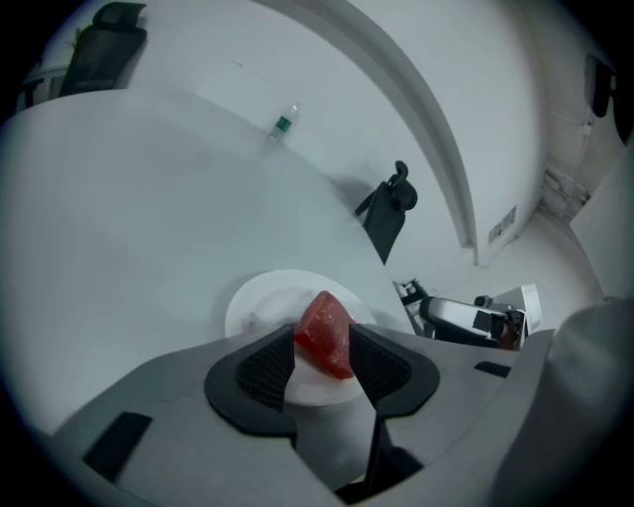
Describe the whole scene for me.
A gripper with two black fingers is at a red, blocky item over a white plate on a large white table. A clear bottle with a green label is near the far edge of the table. Black chairs and white walls are visible in the background.
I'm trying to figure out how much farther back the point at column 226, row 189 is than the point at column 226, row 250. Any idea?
Looks like 4.9 centimetres.
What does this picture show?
A wide-angle view from a gripper with a red, blocky item between its black fingers, over a white plate on a white table in a room with black chairs.
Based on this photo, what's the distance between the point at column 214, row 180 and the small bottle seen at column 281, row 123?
It's about 63.9 centimetres.
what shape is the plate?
It's round.
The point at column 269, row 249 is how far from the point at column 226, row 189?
Roughly 10.5 centimetres in a straight line.
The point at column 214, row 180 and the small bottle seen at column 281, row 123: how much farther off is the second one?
It's 38.9 centimetres farther away.
